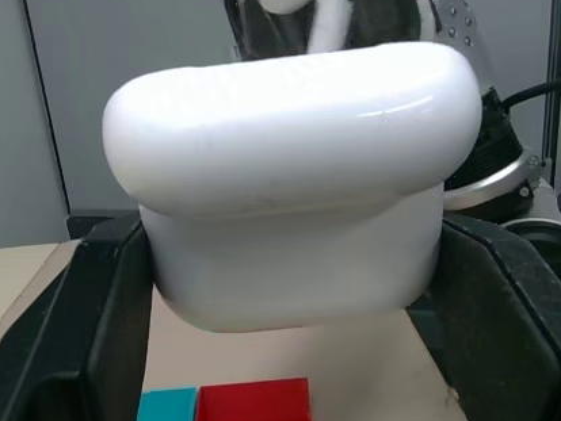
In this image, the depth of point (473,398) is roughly 79 millimeters.
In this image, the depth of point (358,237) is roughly 84 millimeters.
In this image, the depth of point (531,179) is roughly 304 millimeters.
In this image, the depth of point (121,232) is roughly 86 millimeters.
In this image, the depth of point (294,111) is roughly 69 millimeters.
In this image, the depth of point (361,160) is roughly 71 millimeters.
